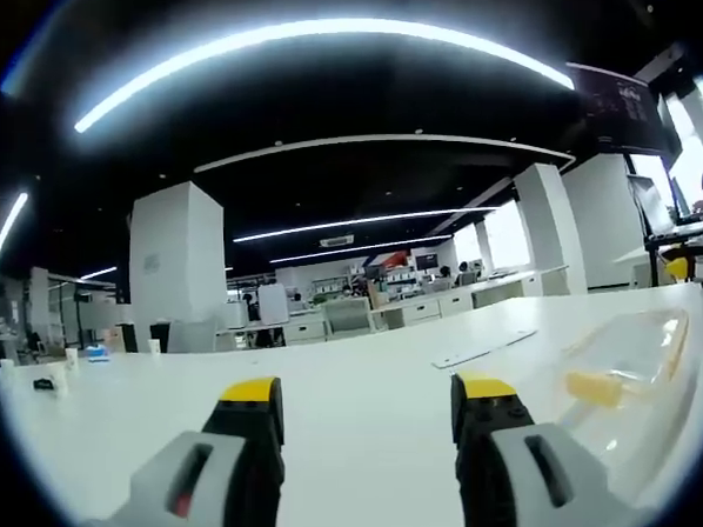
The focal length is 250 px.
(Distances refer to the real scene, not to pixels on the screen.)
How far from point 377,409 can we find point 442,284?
4.454 m

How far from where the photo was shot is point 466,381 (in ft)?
0.273

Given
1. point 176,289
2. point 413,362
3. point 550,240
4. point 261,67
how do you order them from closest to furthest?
point 413,362 < point 261,67 < point 176,289 < point 550,240

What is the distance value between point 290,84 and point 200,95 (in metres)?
0.878

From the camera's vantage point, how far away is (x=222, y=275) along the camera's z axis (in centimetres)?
322.2

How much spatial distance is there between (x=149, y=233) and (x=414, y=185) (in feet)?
13.743

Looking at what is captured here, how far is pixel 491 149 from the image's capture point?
3.187 metres

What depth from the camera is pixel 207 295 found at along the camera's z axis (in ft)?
8.704

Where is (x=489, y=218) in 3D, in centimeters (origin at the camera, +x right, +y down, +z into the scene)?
(340.5, -112.5, 538.4)

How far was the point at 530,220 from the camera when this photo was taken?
3717 mm

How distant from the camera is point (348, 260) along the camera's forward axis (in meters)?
5.128

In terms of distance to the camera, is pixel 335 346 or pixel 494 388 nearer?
pixel 494 388

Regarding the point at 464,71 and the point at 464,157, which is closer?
the point at 464,71

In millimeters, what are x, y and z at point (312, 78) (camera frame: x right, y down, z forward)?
(-384, -1703, 1800)

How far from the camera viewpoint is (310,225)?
4.887 meters

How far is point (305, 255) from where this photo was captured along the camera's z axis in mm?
5119

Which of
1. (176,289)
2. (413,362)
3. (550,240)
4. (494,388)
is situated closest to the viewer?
(494,388)

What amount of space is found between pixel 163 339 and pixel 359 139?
9.584ft

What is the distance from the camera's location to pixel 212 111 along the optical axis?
5.952 feet

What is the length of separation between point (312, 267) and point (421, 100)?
3.751 metres

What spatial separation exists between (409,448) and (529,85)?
11.355 feet

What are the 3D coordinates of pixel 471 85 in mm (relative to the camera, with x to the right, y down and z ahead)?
(1293, -1958, 1951)

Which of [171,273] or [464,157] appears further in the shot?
[464,157]
